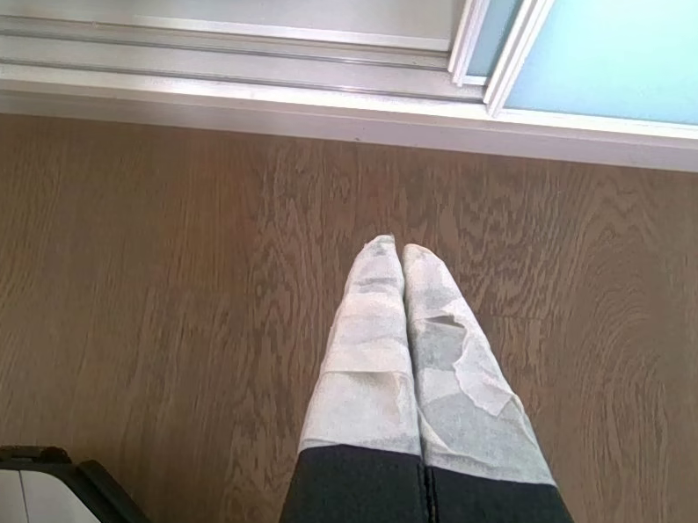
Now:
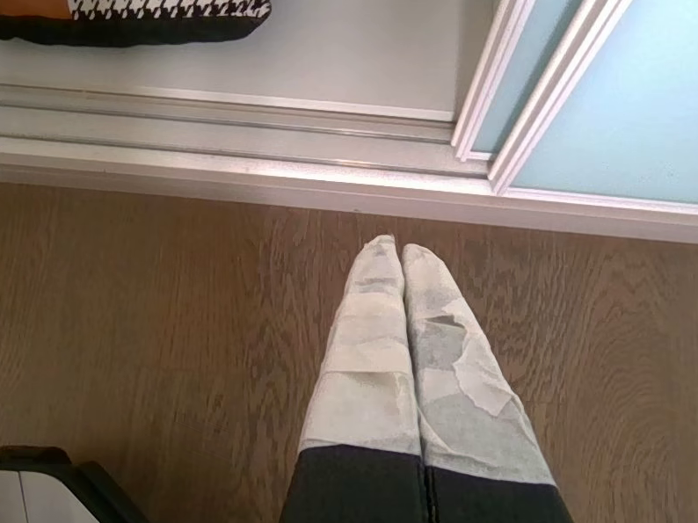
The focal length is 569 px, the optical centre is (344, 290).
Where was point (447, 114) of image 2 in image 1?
[443, 43]
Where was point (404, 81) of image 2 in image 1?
[403, 11]
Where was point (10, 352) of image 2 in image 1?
[24, 273]
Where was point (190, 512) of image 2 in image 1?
[198, 421]
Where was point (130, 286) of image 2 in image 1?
[139, 210]
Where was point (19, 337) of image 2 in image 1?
[32, 258]
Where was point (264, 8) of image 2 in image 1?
out of view
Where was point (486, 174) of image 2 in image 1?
[481, 98]
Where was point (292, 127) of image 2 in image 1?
[295, 55]
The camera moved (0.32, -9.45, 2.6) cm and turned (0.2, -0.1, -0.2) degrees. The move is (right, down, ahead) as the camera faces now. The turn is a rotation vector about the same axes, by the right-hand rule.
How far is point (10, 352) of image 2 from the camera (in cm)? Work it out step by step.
In image 1: (24, 273)
Lens distortion: small
Corrected for the turn = (24, 273) rotated by (-0.2, 0.1, 0.2) degrees = (25, 274)
Parallax in y = 274 - 352 = -78 px
Pixels from centre = 274 - 290 = -16 px
Depth = (focal length * move down - pixels from centre * move ahead) / parallax = (569 * (-9.45) - (-16) * 2.6) / (-78) = (-5377.05 - (-41.6)) / (-78) = -5335.45 / (-78) = 68.4 cm
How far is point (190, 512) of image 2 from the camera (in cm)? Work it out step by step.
In image 1: (198, 421)
Lens distortion: small
Corrected for the turn = (198, 421) rotated by (-0.2, 0.1, 0.2) degrees = (198, 423)
Parallax in y = 423 - 512 = -89 px
Pixels from centre = 423 - 290 = 133 px
Depth = (focal length * move down - pixels from centre * move ahead) / parallax = (569 * (-9.45) - 133 * 2.6) / (-89) = (-5377.05 - 345.8) / (-89) = -5722.85 / (-89) = 64.3 cm
